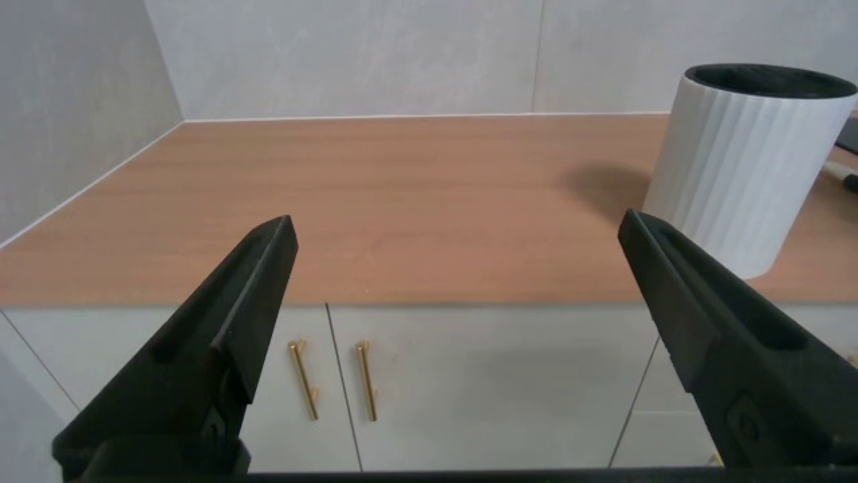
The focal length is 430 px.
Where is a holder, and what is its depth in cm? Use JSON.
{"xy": [744, 160], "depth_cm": 40.4}
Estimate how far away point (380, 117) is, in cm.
94.7
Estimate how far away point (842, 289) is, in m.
0.470
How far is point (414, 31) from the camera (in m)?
0.848
